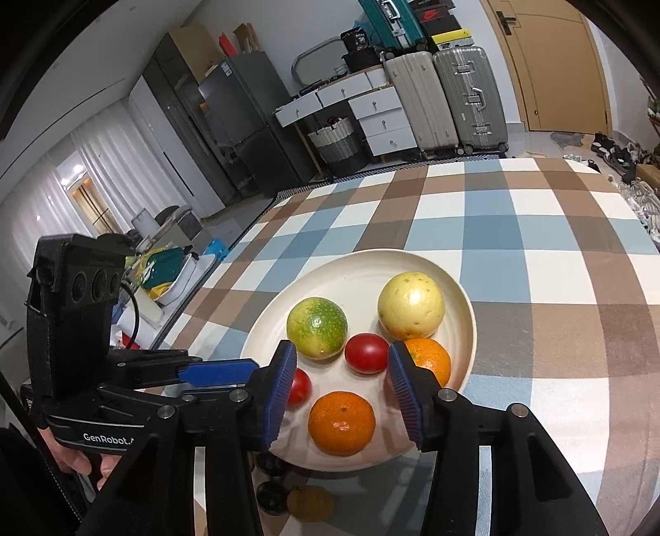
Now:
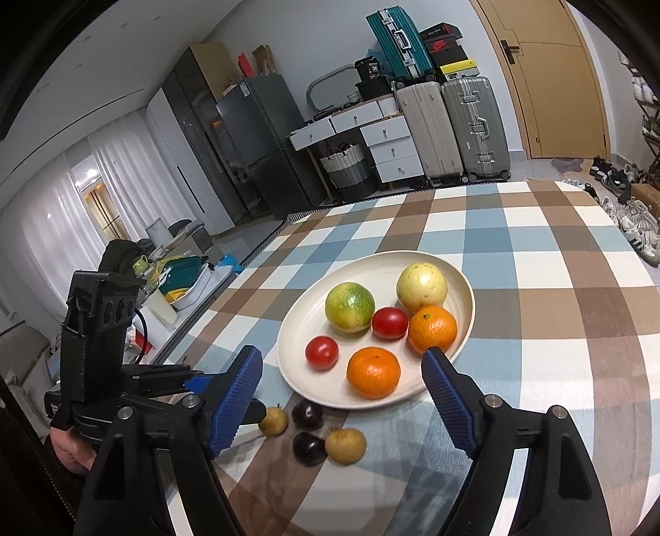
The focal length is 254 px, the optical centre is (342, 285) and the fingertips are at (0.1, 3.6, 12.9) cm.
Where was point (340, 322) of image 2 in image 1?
[302, 349]
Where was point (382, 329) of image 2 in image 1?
[356, 363]
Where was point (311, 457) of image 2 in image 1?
[276, 509]
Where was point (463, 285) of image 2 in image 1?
[461, 302]
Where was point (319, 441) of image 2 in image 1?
[282, 495]
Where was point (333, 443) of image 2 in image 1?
[295, 504]
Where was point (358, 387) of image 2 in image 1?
[322, 445]
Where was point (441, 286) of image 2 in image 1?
[438, 310]
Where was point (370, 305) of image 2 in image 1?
[339, 327]
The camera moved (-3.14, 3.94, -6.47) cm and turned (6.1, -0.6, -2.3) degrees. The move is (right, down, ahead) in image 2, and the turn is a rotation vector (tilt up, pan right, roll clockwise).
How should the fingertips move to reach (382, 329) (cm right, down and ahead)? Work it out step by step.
Same point in image 1: (356, 363)
Lens distortion: small
With the camera's turn undone = (356, 363) rotated by (-6.1, 0.6, 2.3) degrees = (355, 394)
Disparity in y = 394 - 329 = 65 px
Pixels from centre = 394 - 285 = 109 px
Depth = (focal length · move down - pixels from centre · move ahead) / disparity = (254 · 3.94 - 109 · (-6.47)) / 65 = (1000.76 - (-705.23)) / 65 = 1705.99 / 65 = 26.2 cm
Right of the camera ≈ 4.2 cm
Down from the camera ≈ 4.7 cm
From the fingertips = (right, down, depth) - fingertips = (4.2, 4.7, 26.2) - (0.1, 3.6, 12.9) = (4.1, 1.1, 13.3) cm
Is that point where the fingertips would close? no
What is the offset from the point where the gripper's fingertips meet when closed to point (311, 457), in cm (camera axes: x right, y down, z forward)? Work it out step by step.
Same point in image 1: (276, 509)
Lens distortion: too large to triangulate
Depth by eye ≈ 18.2 cm
Right of the camera ≈ -2.6 cm
Down from the camera ≈ 14.9 cm
From the fingertips = (right, down, depth) - fingertips = (-2.6, 14.9, 18.2) - (0.1, 3.6, 12.9) = (-2.7, 11.3, 5.3) cm
Is that point where the fingertips would close? no
